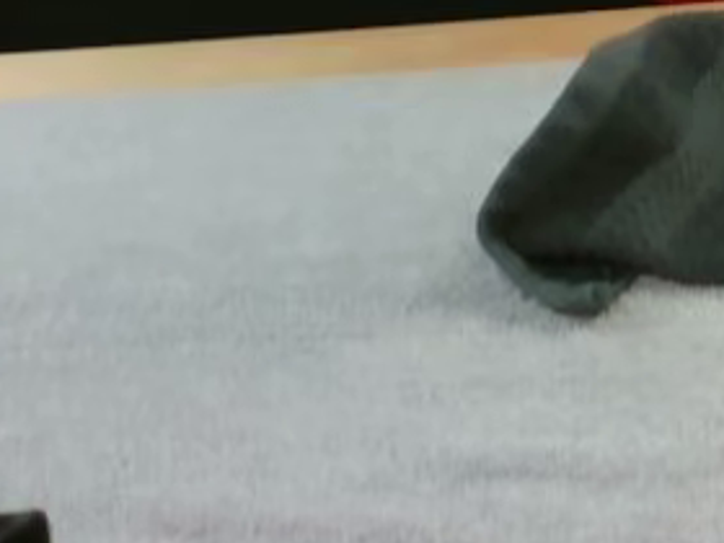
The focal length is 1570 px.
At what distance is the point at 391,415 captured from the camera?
0.557 metres

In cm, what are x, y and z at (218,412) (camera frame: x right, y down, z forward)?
(-5.2, 5.1, 58.3)

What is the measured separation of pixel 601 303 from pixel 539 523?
10.8 centimetres

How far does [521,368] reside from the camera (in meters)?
0.561

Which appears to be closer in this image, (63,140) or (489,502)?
(489,502)

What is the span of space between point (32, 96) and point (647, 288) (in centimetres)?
37.7

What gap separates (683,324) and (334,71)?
0.279 meters

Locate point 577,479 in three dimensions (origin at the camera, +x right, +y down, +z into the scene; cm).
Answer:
(7.0, 6.8, 50.8)

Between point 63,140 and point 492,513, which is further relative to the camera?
point 63,140

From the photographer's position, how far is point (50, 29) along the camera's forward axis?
1097 millimetres

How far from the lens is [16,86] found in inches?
33.01

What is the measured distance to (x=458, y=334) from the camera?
58.5cm

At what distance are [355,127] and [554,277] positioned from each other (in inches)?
6.78

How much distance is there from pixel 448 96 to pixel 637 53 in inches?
5.95

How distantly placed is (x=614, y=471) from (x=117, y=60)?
42.8cm

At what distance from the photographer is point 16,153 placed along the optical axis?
0.778 metres

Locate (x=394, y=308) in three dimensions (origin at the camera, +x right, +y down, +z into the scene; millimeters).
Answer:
(12, 14, 608)

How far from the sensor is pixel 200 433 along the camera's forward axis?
575 millimetres

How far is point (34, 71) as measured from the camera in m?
0.848

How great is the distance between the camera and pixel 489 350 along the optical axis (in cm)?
57.4
